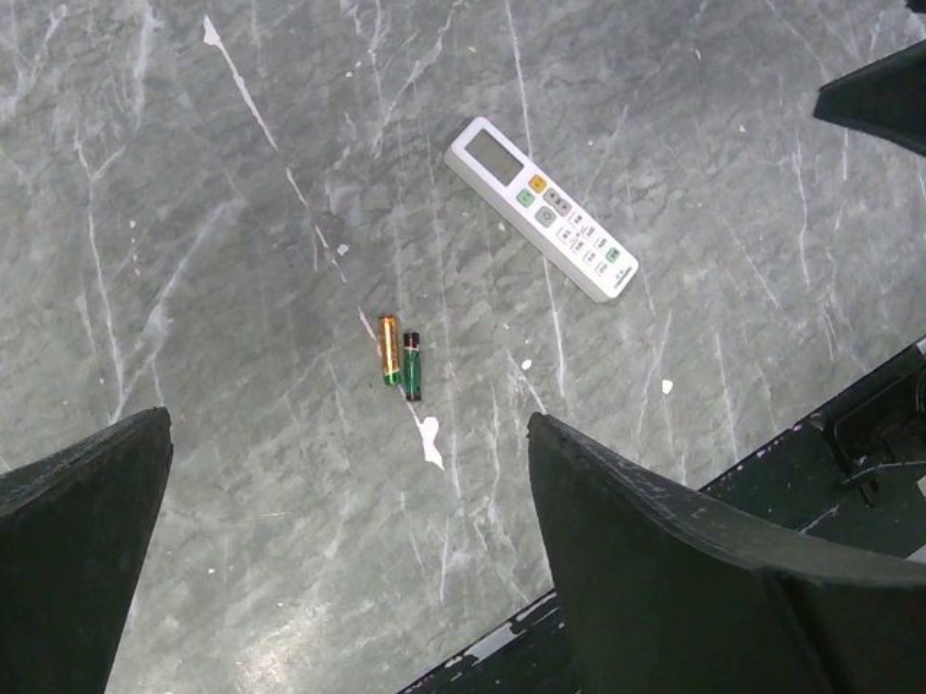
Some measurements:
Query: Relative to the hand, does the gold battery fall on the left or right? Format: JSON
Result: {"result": "right"}
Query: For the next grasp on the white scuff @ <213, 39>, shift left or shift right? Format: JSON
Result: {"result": "left"}
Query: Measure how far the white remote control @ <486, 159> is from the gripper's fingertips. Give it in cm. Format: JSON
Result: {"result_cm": 30.7}
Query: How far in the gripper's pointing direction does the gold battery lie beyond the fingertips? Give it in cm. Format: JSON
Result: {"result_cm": 17.1}
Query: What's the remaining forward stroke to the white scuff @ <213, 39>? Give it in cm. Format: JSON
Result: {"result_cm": 32.8}
